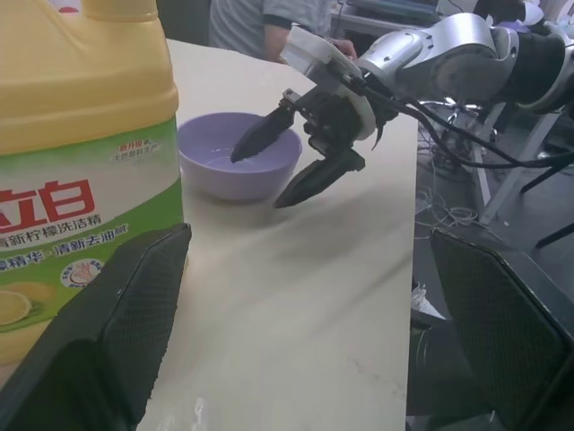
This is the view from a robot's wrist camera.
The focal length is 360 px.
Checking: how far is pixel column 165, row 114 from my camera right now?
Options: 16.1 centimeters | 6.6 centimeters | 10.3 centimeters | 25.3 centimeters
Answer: 16.1 centimeters
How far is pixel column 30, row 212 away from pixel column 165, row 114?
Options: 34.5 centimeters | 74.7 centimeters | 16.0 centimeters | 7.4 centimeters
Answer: 7.4 centimeters
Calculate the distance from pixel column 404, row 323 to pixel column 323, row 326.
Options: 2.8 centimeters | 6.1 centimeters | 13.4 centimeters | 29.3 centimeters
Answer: 6.1 centimeters
